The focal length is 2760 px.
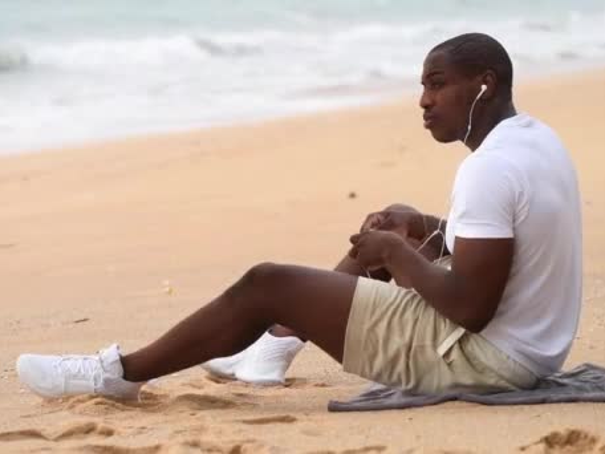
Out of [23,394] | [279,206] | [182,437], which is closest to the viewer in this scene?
[182,437]

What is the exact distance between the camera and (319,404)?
29.3 feet

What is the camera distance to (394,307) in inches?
323

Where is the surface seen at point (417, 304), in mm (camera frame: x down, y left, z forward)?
(231, -341, 8196)

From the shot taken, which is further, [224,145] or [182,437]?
[224,145]

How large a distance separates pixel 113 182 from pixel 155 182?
49cm

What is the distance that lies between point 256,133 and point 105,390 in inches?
661

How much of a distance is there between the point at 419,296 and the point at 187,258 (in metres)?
7.77

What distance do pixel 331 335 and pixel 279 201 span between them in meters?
10.8

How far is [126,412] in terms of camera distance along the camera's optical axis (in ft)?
28.2

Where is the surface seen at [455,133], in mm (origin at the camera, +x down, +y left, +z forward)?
(-282, -461, 8298)

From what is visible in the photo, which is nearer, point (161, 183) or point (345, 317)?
point (345, 317)

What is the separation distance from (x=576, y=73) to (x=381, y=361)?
24.4m

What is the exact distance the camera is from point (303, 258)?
1568cm

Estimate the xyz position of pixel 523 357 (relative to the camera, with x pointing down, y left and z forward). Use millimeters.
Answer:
(389, -657, 8205)

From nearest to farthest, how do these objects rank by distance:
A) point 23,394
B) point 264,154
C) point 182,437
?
point 182,437 < point 23,394 < point 264,154

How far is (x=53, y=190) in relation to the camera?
21.1 metres

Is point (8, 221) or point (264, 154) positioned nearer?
point (8, 221)

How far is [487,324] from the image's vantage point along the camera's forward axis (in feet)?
26.5

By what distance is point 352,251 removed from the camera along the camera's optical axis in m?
8.37

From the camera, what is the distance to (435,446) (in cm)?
744

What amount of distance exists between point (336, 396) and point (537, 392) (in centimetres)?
116

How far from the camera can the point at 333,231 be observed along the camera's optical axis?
1688 centimetres
